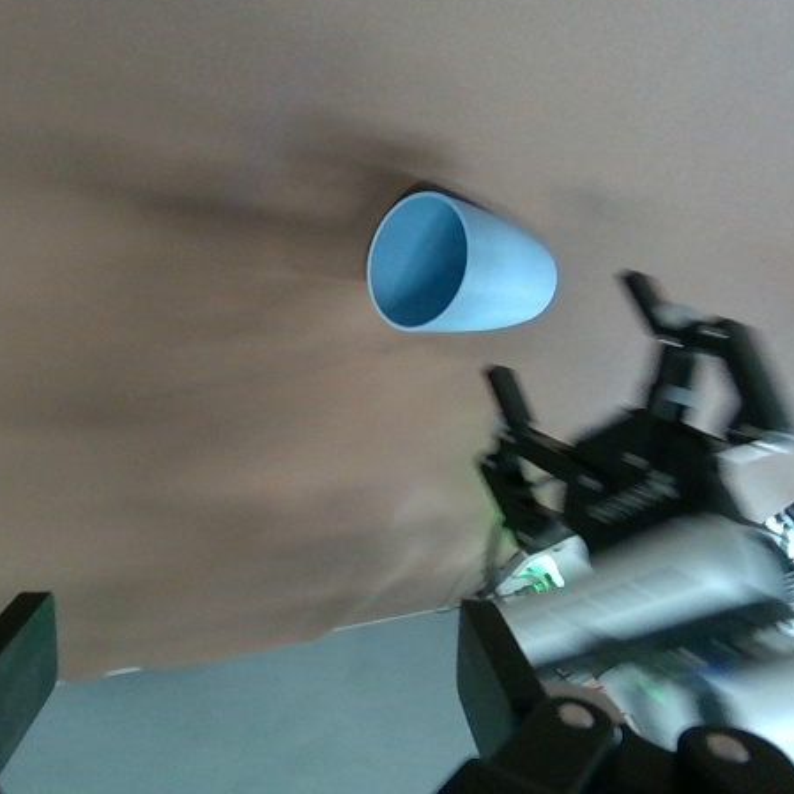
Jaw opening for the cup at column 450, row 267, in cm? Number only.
7
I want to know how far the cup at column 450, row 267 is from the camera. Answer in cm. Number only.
42
